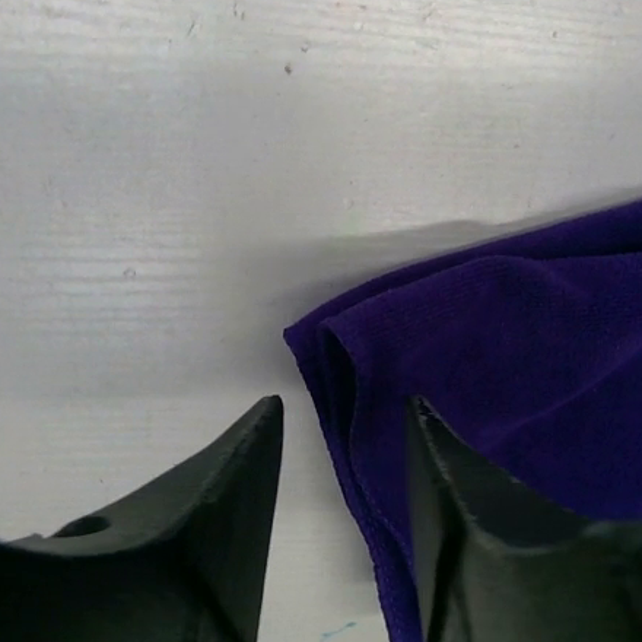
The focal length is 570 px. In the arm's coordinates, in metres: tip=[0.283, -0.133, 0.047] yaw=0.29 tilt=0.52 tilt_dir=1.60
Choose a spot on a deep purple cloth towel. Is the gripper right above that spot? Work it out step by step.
Deep purple cloth towel: pixel (633, 355)
Going straight down, the gripper lands at: (338, 377)
Gap right in the picture ≈ 0.099 m
Gap up in the picture ≈ -0.003 m
Picture right, in the arm's axes = (cos(yaw), sin(yaw)) = (cos(0.29), sin(0.29)) = (0.958, 0.286)
Picture up, in the arm's axes = (-sin(yaw), cos(yaw)) = (-0.286, 0.958)
Move = gap right · picture right + gap up · picture up = 0.099 · (0.958, 0.286) + (-0.003) · (-0.286, 0.958) = (0.096, 0.025) m
New position = tip + move = (0.283, -0.133) + (0.096, 0.025) = (0.379, -0.108) m
Length of the move = √(0.096² + 0.025²) = 0.099 m
Lined up (within 0.02 m)? 0.099 ≥ 0.02, so no
